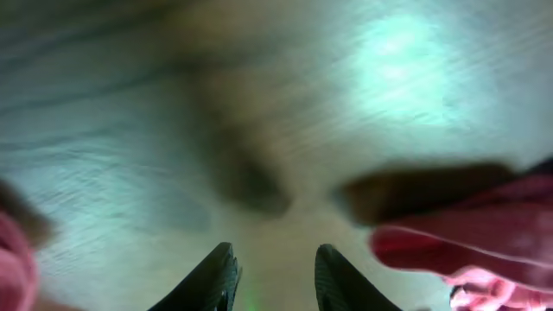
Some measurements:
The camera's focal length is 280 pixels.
Horizontal alignment with the cloth at [480, 243] requires moving which way, left or right?
Answer:
For the cloth at [480, 243], it's right.
From the hand camera, give the cloth at [480, 243]'s vertical offset from the gripper centerline. In metres, please.
Answer:
Moving 0.010 m up aligns it.
